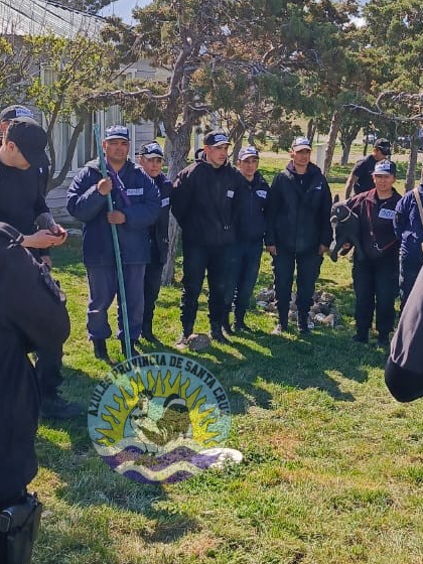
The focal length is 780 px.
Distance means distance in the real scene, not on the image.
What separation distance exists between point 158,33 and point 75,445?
23.0 feet

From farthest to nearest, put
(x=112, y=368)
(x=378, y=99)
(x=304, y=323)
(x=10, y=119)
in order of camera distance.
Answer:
(x=378, y=99)
(x=304, y=323)
(x=112, y=368)
(x=10, y=119)

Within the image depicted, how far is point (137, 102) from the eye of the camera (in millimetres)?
10179

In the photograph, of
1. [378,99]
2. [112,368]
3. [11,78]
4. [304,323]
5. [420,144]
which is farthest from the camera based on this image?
[420,144]

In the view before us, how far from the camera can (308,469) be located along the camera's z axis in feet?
16.5

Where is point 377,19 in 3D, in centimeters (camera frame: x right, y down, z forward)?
(299, -472, 1392)

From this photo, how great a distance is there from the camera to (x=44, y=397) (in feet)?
18.4

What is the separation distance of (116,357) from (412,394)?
4.93 meters

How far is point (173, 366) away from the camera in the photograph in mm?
6750

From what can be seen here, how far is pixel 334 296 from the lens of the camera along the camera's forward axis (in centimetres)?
1017

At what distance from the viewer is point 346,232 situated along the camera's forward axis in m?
8.01

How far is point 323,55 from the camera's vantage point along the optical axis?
1015 centimetres

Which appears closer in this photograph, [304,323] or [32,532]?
[32,532]

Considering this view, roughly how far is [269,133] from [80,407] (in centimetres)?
874

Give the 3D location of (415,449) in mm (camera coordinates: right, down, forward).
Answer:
(1438, 1180, 5400)

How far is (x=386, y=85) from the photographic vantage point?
1111 centimetres

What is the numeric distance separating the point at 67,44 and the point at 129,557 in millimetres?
10448

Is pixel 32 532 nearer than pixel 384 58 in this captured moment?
Yes

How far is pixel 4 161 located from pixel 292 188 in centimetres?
373

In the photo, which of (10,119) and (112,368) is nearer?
(10,119)

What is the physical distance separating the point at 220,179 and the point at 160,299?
7.92 feet

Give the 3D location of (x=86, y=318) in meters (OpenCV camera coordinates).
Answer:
(-1.24, 0.37, 7.86)

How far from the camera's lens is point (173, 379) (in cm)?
623
